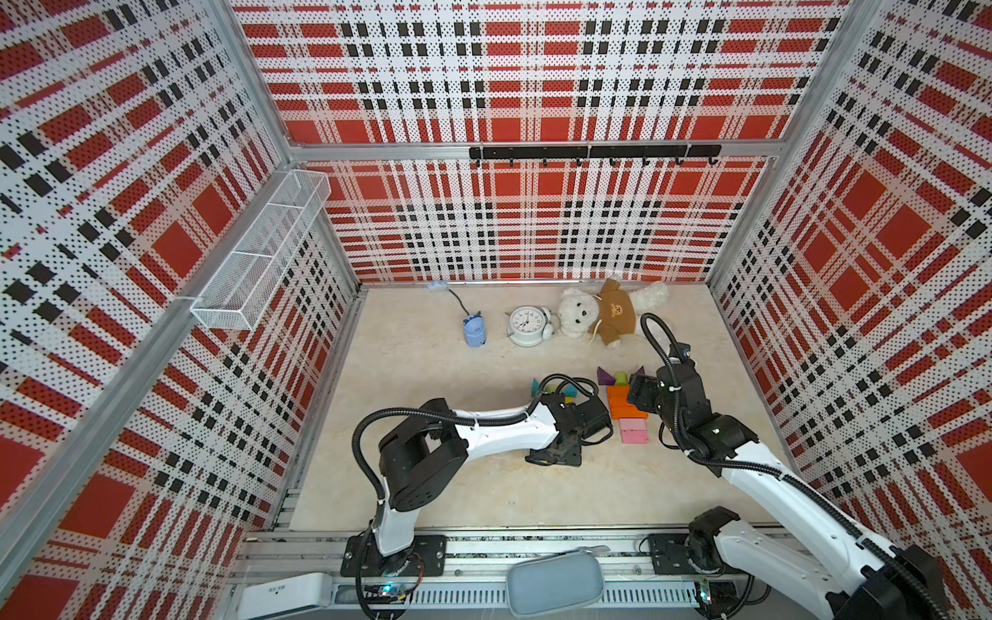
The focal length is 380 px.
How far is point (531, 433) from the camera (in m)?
0.56
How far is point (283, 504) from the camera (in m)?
0.83
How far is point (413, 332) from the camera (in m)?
1.11
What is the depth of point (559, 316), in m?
1.09
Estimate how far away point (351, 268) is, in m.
1.21
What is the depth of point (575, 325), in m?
1.07
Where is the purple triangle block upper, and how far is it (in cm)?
(603, 379), 98.7 cm
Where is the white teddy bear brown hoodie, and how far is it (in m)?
(612, 314), 1.055 m
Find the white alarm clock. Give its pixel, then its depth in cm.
(529, 326), 107.0 cm
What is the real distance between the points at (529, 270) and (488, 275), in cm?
13.9
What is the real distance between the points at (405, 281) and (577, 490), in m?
0.84
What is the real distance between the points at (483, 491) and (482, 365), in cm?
33.1
